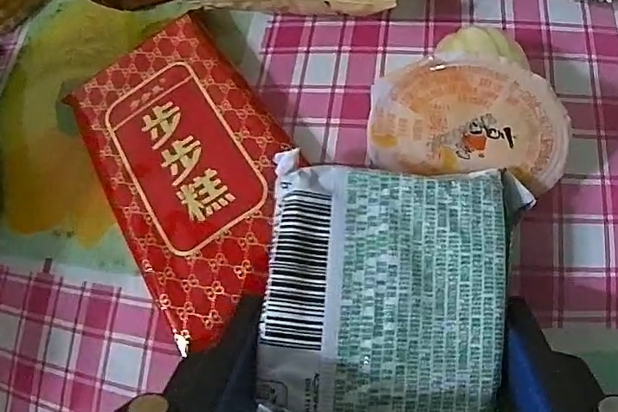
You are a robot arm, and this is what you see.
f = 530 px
Estimate, in the real 3D scene, the distance from the barcode located at (297, 284) to the red packet located at (177, 131). (in millimeters)
=> 71
The barcode located at (297, 284), length end to end? (in millimeters)
=> 31
how wide would u say the barcode located at (297, 284) is
(in millimeters)
=> 11
